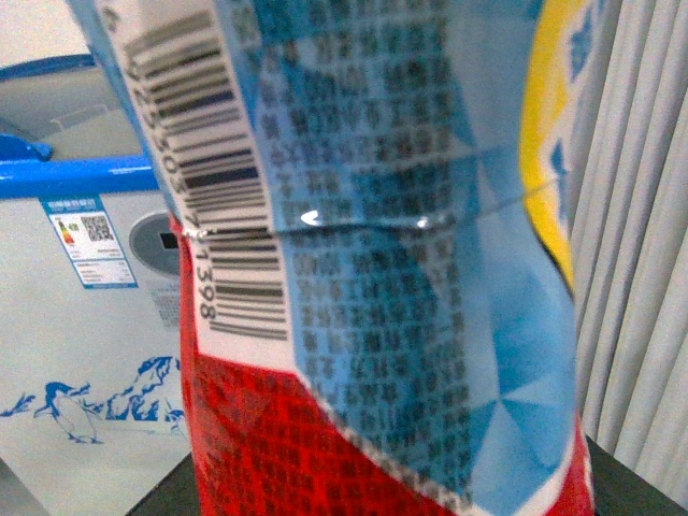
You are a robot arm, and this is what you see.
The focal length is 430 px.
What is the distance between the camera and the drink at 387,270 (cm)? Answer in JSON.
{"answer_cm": 6.0}

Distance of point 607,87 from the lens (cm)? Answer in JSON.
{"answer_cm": 44.8}

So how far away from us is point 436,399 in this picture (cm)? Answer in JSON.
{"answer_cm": 6.2}

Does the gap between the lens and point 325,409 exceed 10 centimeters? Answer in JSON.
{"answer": false}

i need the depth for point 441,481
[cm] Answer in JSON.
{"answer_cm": 6.2}

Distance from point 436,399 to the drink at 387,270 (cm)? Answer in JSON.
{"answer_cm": 2.0}

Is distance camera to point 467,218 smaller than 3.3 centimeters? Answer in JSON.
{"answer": false}

